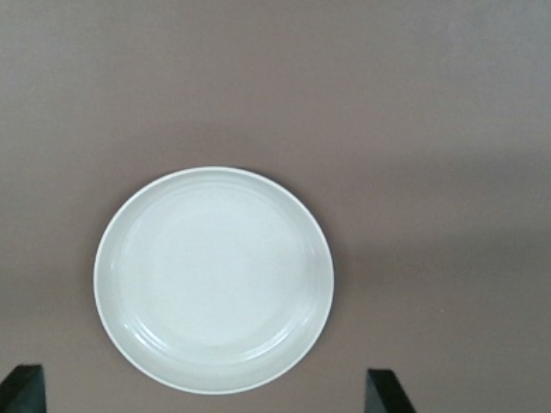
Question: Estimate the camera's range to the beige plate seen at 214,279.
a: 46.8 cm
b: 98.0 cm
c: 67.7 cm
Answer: a

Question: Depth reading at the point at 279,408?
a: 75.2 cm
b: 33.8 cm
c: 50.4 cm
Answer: c

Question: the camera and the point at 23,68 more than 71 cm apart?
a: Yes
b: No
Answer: b

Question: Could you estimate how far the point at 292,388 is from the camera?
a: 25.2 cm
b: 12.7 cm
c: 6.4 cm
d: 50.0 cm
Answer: d

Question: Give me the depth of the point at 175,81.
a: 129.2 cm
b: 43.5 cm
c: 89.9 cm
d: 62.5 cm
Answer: b

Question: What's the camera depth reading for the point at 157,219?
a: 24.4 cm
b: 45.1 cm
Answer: b

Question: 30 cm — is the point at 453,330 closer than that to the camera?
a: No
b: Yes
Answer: a

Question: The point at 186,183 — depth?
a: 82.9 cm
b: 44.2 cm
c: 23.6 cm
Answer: b

